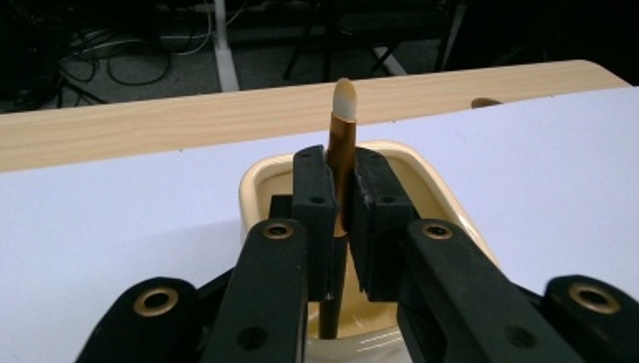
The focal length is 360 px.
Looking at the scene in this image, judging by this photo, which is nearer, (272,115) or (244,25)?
(272,115)

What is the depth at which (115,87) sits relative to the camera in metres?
1.40

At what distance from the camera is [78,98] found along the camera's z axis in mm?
1325

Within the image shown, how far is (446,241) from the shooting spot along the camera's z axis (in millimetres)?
71

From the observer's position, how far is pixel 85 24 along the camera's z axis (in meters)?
1.59

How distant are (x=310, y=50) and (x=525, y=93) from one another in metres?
1.32

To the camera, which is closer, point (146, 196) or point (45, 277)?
point (45, 277)

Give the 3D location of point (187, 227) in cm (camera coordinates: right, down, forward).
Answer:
(-9.1, 3.2, 24.8)

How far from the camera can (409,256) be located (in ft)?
0.24

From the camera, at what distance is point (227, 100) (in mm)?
375

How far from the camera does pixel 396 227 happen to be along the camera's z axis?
8.1 centimetres

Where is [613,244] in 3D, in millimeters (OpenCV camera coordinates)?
(227, 49, 281)

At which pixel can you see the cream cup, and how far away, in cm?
(424, 173), 15.3 cm

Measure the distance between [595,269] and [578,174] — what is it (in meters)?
0.10

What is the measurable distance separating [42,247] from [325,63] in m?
0.99

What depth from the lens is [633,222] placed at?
298 mm

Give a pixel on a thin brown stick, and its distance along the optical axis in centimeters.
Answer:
[341, 156], 10.1 centimeters

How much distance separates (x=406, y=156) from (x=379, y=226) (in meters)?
0.08

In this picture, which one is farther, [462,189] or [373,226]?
[462,189]
